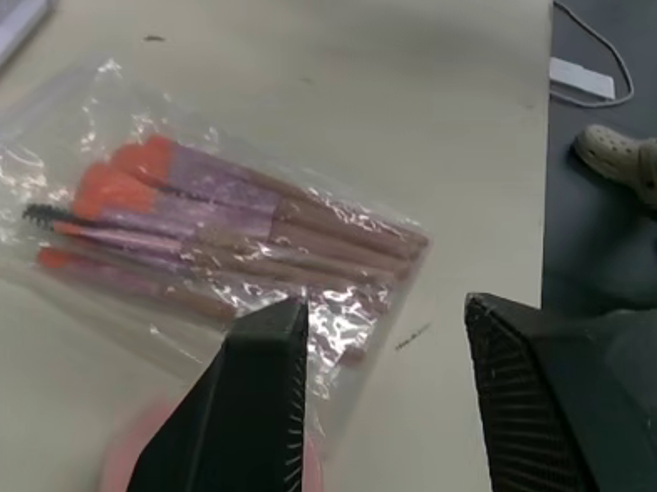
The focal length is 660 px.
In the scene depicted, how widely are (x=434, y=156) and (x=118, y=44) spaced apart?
126 mm

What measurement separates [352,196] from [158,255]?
0.068m

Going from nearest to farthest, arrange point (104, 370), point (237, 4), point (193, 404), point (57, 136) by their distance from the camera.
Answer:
point (193, 404) < point (104, 370) < point (57, 136) < point (237, 4)

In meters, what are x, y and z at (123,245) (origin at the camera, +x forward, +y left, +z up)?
(0.198, 0.062, 0.000)

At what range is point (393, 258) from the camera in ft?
0.706

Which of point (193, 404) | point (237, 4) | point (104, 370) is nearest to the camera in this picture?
point (193, 404)

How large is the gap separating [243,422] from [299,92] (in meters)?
0.201

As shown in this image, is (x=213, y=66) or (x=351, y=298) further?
(x=213, y=66)

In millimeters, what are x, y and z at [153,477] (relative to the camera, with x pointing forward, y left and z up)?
(63, 17, -22)

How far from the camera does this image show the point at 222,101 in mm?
241

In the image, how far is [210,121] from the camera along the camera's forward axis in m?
0.234

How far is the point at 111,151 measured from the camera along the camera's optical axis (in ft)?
0.716

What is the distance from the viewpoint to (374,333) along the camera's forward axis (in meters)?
0.198

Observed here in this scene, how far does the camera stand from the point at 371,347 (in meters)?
0.196

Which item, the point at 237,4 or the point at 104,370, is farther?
the point at 237,4

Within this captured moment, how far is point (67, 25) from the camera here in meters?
0.249

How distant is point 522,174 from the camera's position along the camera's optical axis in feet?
0.824

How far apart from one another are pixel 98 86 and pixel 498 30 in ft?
0.583

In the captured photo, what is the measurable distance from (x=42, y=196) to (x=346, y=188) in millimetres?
97

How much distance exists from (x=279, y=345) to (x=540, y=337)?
0.099ft

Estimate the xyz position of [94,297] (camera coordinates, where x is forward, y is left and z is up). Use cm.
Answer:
(18.8, 6.6, -1.4)

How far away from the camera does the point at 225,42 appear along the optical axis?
0.853ft

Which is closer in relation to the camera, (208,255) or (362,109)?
(208,255)
